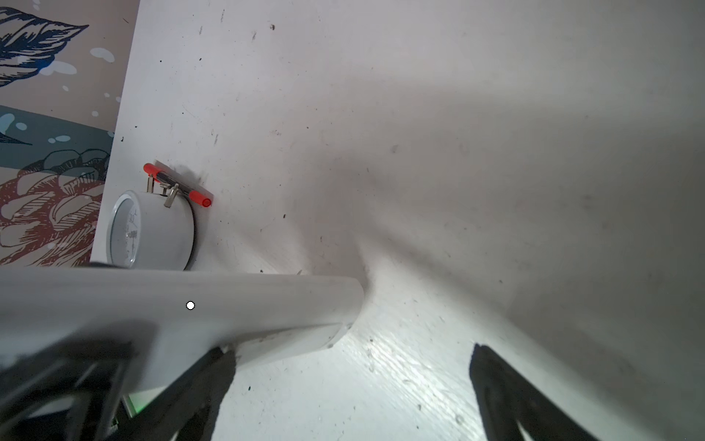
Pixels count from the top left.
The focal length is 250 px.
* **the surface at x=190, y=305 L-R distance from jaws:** Left: 5.1 centimetres
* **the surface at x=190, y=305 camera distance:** 8.0 centimetres
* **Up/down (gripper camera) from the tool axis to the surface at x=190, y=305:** Up
